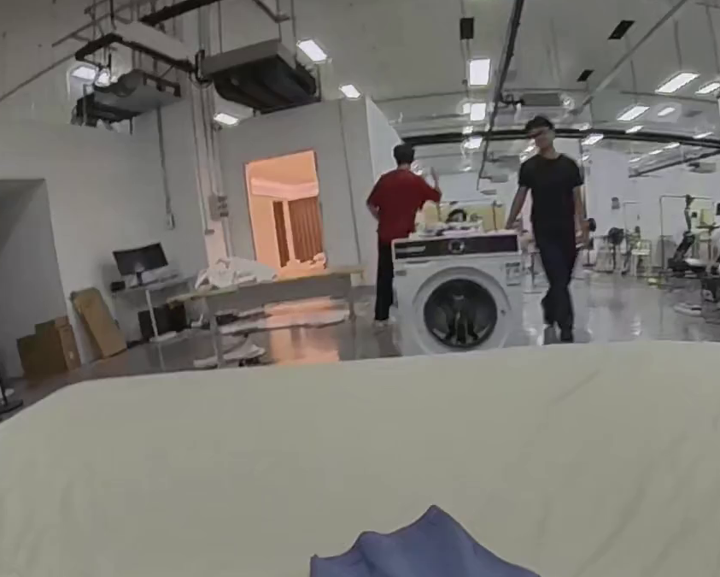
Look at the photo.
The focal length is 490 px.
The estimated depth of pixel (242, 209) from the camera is 761.8 centimeters.
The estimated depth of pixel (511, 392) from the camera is 80.0 centimeters.
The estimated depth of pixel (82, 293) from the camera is 548.6 centimeters.
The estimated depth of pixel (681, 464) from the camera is 47.5 centimeters.
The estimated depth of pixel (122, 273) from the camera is 591.5 centimeters.
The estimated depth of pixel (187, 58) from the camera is 570.6 centimeters.
